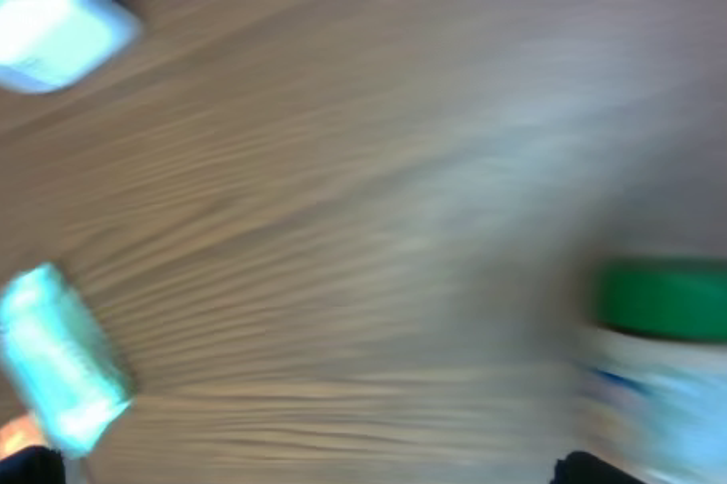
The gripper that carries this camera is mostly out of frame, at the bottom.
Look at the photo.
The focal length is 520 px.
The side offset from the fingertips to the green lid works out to 13.9 centimeters to the right.
